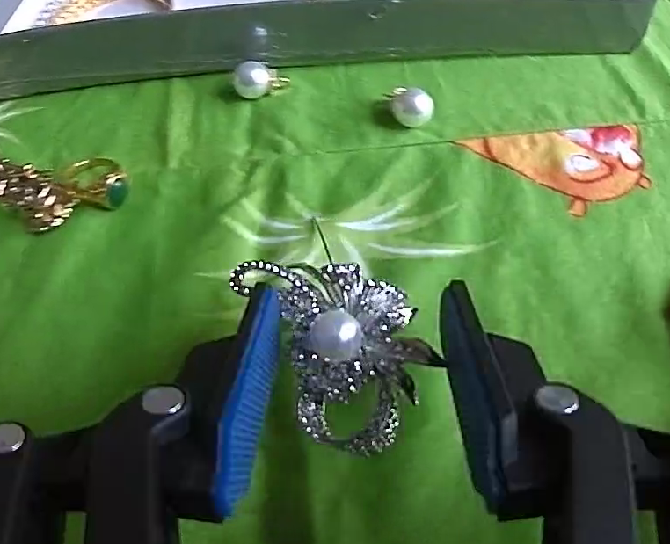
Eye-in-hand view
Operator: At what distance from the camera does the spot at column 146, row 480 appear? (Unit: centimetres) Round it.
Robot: 7cm
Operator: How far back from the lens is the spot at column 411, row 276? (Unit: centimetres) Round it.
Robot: 15cm
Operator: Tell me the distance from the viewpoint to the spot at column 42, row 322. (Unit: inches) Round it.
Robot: 6in
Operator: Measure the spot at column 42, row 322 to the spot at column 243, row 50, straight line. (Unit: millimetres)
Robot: 120mm
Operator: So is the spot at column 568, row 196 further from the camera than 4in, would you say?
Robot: yes
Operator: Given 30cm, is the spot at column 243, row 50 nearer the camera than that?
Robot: yes
